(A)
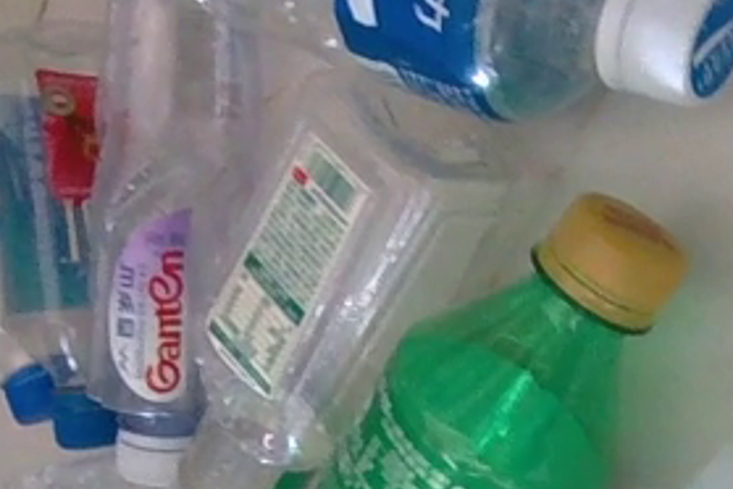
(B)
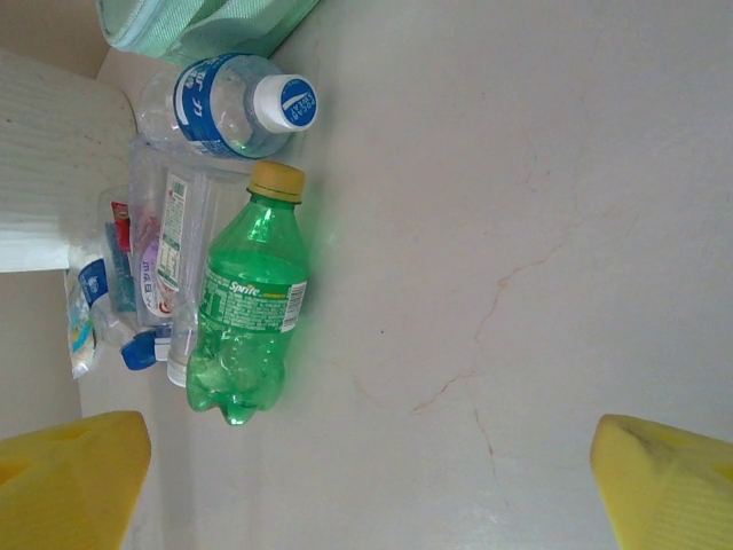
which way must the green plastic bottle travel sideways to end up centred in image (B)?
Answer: right
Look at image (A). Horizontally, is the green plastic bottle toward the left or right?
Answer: right
